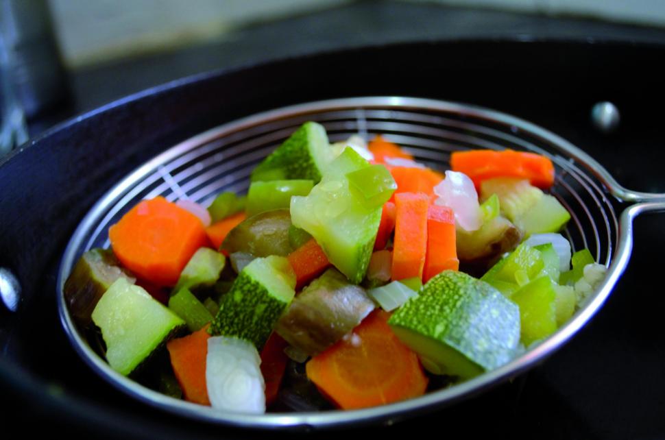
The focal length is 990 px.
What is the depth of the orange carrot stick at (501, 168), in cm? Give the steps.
Edges: (450, 166), (555, 171)
True size ≈ 3.1 cm
Apparent size = sqrt((555 - 450)^2 + (171 - 166)^2) = 105 px
Distance from the camera = focal length * true size / apparent size = 990 * 3.1 / 105 = 29.2 cm
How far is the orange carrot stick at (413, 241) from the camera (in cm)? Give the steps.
Edges: (412, 192), (409, 278)
True size ≈ 2.2 cm
Apparent size = sqrt((412 - 409)^2 + (278 - 192)^2) = 86 px
Distance from the camera = focal length * true size / apparent size = 990 * 2.2 / 86 = 25.3 cm
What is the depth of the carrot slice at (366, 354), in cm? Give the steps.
Edges: (334, 402), (408, 347)
True size ≈ 2.2 cm
Apparent size = sqrt((408 - 334)^2 + (402 - 347)^2) = 92 px
Distance from the camera = focal length * true size / apparent size = 990 * 2.2 / 92 = 23.7 cm
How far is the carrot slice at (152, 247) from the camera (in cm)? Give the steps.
Edges: (188, 210), (133, 274)
True size ≈ 2.3 cm
Apparent size = sqrt((188 - 133)^2 + (274 - 210)^2) = 84 px
Distance from the camera = focal length * true size / apparent size = 990 * 2.3 / 84 = 27.1 cm
